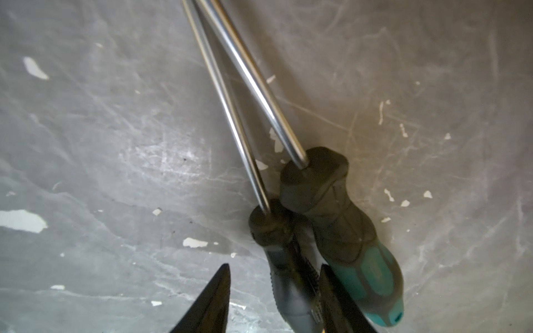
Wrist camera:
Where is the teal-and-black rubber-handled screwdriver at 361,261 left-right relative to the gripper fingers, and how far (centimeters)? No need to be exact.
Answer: Right by 4 cm
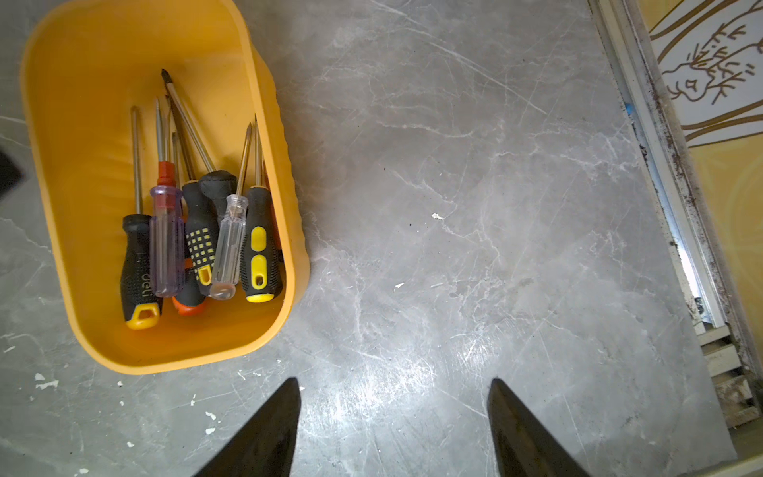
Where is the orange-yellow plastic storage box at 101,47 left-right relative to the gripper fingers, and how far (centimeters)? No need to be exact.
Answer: Left by 22 cm
